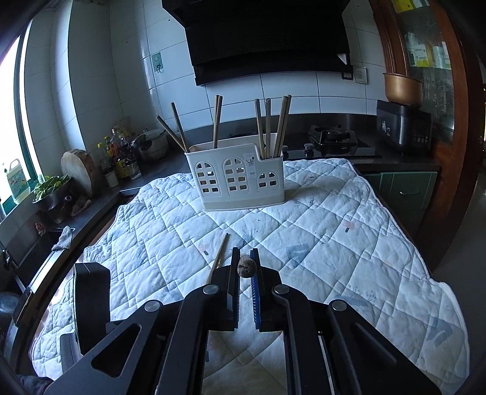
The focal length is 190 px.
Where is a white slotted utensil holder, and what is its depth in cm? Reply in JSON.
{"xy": [231, 177], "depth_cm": 37.5}
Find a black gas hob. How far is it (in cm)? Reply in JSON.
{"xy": [319, 143], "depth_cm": 75.9}
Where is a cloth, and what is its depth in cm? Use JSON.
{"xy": [333, 243], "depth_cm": 28.1}
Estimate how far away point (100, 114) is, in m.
0.826
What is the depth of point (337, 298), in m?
0.200
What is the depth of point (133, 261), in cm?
32.0
